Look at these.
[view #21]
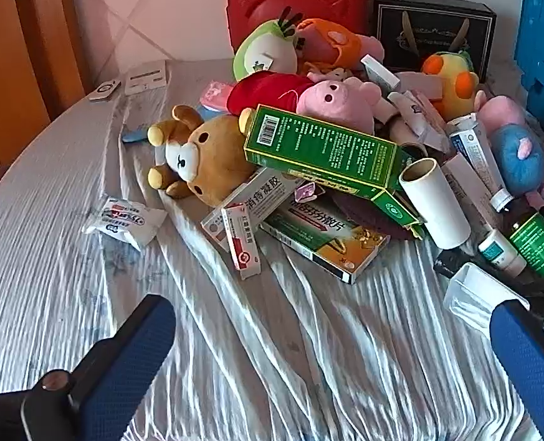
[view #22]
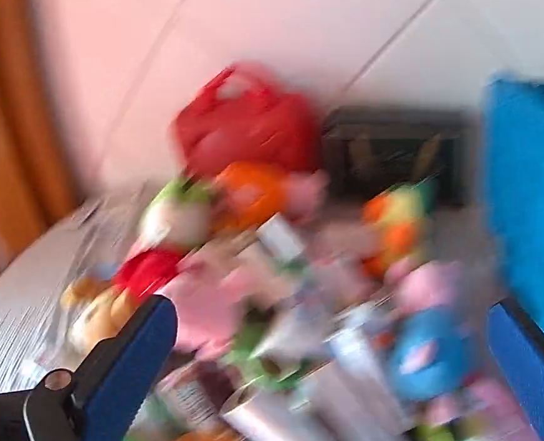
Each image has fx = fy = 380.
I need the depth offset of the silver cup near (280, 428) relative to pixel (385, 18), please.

-36 centimetres

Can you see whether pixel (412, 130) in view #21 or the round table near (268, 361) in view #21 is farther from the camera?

pixel (412, 130) in view #21

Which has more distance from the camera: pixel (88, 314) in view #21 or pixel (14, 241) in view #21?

pixel (14, 241) in view #21

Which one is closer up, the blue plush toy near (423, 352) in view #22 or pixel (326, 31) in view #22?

the blue plush toy near (423, 352) in view #22

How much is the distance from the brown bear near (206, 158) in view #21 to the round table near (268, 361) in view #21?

24 centimetres

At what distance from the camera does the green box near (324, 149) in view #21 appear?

39 centimetres

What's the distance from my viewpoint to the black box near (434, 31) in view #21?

70 centimetres

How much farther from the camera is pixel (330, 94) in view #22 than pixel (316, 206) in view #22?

15 centimetres

